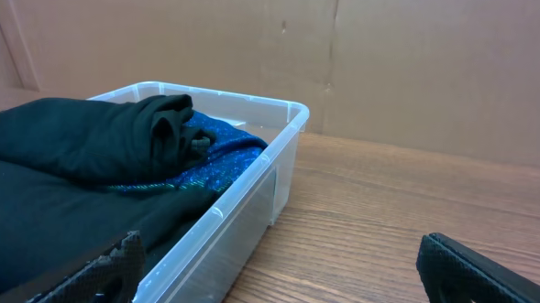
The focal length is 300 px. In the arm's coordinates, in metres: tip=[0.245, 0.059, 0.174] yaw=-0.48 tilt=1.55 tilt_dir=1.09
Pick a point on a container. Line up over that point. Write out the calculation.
Container: at (190, 278)
Where the gripper would land: below the picture
Gap right in the picture ≈ -0.051 m
Gap up in the picture ≈ 0.056 m
Picture right, in the arm's axes = (cos(yaw), sin(yaw)) = (cos(-0.48), sin(-0.48)) = (0.887, -0.462)
Picture up, in the arm's axes = (-sin(yaw), cos(yaw)) = (0.462, 0.887)
Move = gap right × picture right + gap up × picture up = -0.051 × (0.887, -0.462) + 0.056 × (0.462, 0.887) = (-0.019, 0.073) m
Target = tip + move = (0.245, 0.059) + (-0.019, 0.073) = (0.226, 0.132) m
Distance to move = √((-0.019)² + 0.073²) = 0.075 m
Already lined up (within 0.02 m)? 0.075 ≥ 0.02, so no
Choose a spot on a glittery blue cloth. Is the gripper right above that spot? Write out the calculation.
Glittery blue cloth: at (237, 148)
Where the gripper would land: below the picture
Gap right in the picture ≈ -0.042 m
Gap up in the picture ≈ 0.214 m
Picture right, in the arm's axes = (cos(yaw), sin(yaw)) = (cos(-0.48), sin(-0.48)) = (0.887, -0.462)
Picture up, in the arm's axes = (-sin(yaw), cos(yaw)) = (0.462, 0.887)
Move = gap right × picture right + gap up × picture up = -0.042 × (0.887, -0.462) + 0.214 × (0.462, 0.887) = (0.062, 0.209) m
Target = tip + move = (0.245, 0.059) + (0.062, 0.209) = (0.307, 0.268) m
Distance to move = √(0.062² + 0.209²) = 0.218 m
Lined up (within 0.02 m)? 0.218 ≥ 0.02, so no
